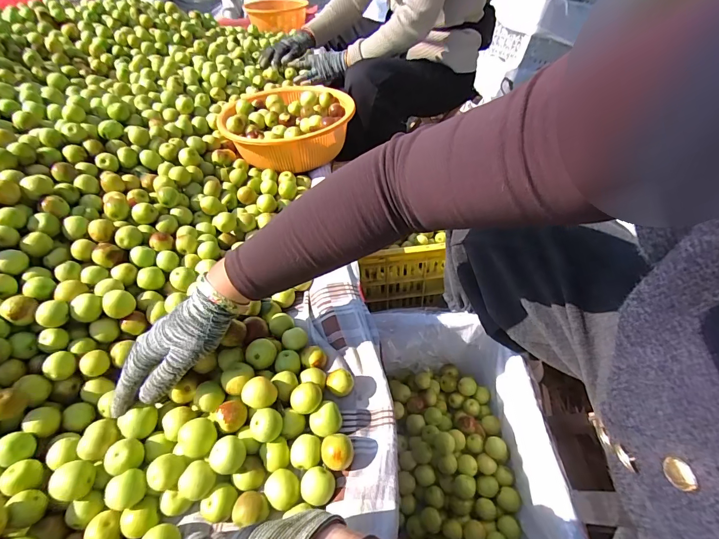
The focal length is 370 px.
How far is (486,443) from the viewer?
0.619m

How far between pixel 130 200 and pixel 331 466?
498 mm

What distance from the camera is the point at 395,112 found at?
100.9 centimetres

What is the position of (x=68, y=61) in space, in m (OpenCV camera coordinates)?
(-0.700, -0.502, 0.889)

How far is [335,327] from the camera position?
503mm

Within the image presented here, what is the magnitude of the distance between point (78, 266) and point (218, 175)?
0.302 m

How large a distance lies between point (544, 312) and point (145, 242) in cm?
57.7

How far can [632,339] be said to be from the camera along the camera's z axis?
8.98 inches

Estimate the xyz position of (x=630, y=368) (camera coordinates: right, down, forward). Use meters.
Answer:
(0.171, 0.062, 0.234)

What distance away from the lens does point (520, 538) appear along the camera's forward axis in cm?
56.1

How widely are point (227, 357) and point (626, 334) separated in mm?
383

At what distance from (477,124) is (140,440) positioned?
1.435ft

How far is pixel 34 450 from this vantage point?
0.375 meters

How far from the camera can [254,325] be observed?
0.459 metres

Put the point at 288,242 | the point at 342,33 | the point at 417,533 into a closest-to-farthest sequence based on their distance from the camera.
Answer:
the point at 288,242 → the point at 417,533 → the point at 342,33

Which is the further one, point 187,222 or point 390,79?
point 390,79

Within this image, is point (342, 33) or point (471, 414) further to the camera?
point (342, 33)

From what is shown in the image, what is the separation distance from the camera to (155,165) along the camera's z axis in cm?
66.1

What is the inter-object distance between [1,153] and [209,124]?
13.48 inches

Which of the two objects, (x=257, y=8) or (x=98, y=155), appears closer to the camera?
(x=98, y=155)

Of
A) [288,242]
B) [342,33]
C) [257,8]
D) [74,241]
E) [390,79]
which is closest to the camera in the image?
[288,242]

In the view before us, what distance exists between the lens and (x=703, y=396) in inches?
7.33

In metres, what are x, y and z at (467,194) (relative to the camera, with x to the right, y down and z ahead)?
(0.079, -0.055, 0.271)
